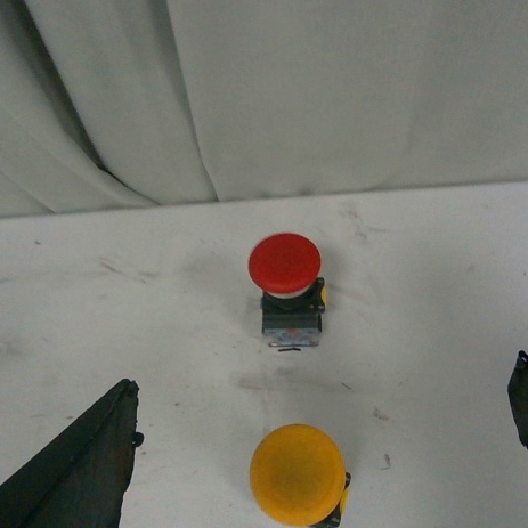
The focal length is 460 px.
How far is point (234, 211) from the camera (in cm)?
36.2
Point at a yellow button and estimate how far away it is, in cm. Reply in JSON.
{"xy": [297, 466], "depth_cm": 17.9}
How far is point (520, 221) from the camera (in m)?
0.327
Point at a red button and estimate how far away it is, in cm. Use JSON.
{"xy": [284, 265], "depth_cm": 23.6}
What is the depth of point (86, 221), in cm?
37.3
